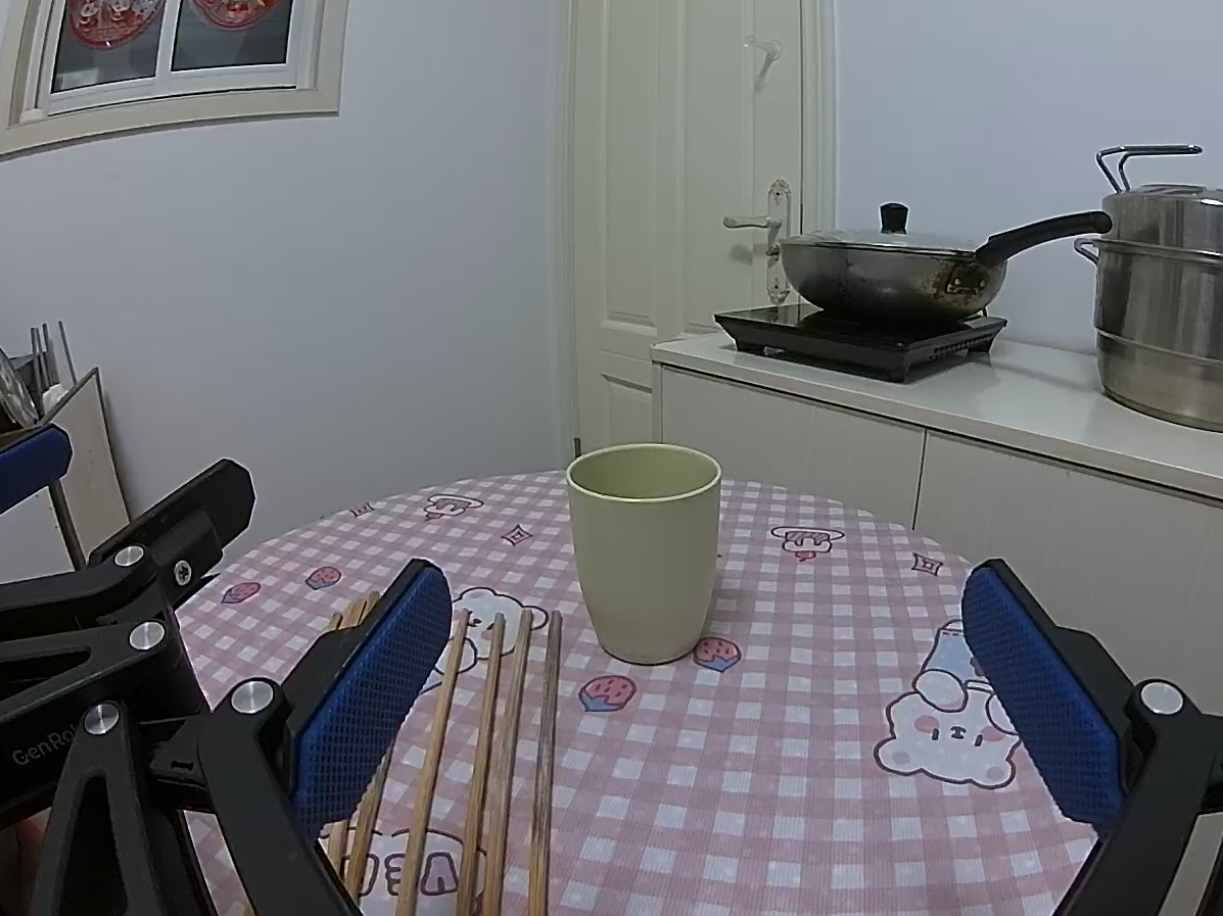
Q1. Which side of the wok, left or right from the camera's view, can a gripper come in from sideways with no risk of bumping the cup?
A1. Right

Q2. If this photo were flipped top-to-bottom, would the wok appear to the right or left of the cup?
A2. Right

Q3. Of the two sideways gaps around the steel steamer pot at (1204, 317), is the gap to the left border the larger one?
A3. Yes

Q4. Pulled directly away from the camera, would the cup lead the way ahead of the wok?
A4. No

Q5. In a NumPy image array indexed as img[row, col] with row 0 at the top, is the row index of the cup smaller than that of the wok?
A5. No

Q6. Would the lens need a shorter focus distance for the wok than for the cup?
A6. No

